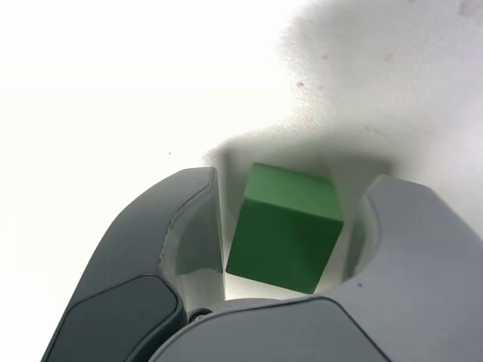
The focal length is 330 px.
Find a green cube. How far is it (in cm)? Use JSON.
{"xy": [291, 221], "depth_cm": 12.1}
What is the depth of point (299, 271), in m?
0.128
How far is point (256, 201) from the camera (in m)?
0.121
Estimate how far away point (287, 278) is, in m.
0.130
